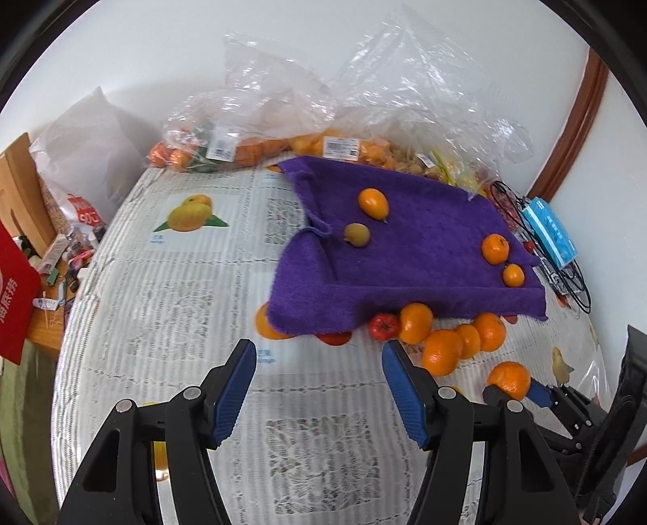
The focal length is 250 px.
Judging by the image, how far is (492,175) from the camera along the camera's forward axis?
0.28 meters

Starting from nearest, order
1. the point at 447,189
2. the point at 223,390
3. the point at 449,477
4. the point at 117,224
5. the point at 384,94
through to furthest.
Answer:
the point at 449,477, the point at 223,390, the point at 384,94, the point at 117,224, the point at 447,189

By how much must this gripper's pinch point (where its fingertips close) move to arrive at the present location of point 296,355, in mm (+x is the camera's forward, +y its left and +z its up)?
(58, 18, -24)

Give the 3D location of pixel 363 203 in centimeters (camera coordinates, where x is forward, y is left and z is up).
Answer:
(28.7, -5.2, 9.3)

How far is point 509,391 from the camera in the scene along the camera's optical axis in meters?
0.15

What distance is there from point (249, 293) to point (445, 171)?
38.1 cm

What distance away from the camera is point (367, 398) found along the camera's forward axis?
17.7 cm

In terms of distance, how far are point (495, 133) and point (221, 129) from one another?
34.3 cm

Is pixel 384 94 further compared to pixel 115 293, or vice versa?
pixel 384 94

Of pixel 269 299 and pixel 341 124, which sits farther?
pixel 341 124

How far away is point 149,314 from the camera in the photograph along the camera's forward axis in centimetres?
18.1

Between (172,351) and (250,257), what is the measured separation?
0.379ft

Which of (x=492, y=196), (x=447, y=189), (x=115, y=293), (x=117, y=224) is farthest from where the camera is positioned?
(x=492, y=196)

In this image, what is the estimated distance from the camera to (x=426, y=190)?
1.134 feet

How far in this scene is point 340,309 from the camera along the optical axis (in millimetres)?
190

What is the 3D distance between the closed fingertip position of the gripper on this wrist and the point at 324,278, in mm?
70

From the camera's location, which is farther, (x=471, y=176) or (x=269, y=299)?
(x=471, y=176)

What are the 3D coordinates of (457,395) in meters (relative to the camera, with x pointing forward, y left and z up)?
(0.071, -0.048, -0.040)

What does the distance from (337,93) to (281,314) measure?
25.1cm

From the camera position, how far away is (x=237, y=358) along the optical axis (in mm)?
97

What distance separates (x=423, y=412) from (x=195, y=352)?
0.554 ft

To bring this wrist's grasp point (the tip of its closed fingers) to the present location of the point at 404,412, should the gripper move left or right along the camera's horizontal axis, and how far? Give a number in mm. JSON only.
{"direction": "right", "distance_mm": 32}

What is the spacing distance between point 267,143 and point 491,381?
1.349 feet

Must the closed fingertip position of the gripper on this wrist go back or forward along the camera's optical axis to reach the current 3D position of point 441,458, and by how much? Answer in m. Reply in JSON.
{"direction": "back", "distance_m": 0.083}

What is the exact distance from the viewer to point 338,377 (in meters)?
0.18

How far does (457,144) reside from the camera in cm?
29.7

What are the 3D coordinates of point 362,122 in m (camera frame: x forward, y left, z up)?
(0.309, -0.063, 0.233)
